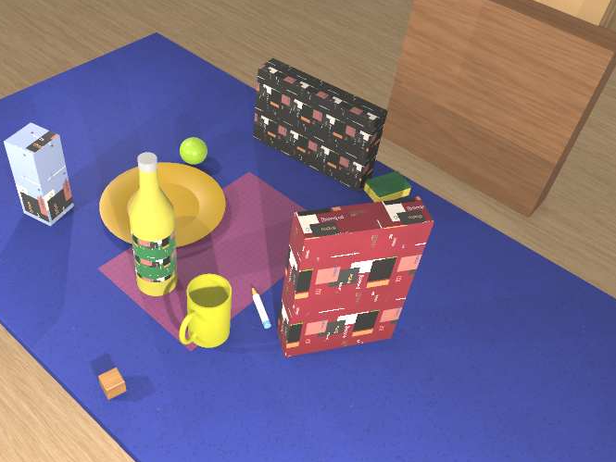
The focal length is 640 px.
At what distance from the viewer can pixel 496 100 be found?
2262 mm

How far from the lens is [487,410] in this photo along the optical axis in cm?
109.3

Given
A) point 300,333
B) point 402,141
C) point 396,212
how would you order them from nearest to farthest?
point 396,212 < point 300,333 < point 402,141

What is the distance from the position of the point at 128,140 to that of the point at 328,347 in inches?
28.02

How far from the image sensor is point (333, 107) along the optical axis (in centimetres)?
134.2

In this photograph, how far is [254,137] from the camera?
1532 millimetres

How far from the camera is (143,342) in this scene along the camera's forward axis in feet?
3.613

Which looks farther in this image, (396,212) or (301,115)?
(301,115)

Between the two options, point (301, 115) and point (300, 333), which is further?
point (301, 115)

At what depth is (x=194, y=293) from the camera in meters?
1.090

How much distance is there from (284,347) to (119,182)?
539mm

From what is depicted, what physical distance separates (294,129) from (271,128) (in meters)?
0.066

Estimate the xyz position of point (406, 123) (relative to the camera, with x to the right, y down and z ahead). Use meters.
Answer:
(0.392, -0.430, 2.570)

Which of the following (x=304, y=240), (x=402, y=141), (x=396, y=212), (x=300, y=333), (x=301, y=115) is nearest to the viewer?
(x=304, y=240)

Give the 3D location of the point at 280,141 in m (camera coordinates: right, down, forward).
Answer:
(-0.065, -0.211, 1.489)

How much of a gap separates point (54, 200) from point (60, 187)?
0.094 feet

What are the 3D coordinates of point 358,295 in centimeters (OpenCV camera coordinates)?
(8.1, 10.6, 104.1)

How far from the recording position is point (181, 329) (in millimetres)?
1034

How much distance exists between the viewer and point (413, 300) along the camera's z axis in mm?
1242

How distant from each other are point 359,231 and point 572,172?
2026 millimetres

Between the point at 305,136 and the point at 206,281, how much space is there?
48.8 cm

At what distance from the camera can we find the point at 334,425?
1.038 metres
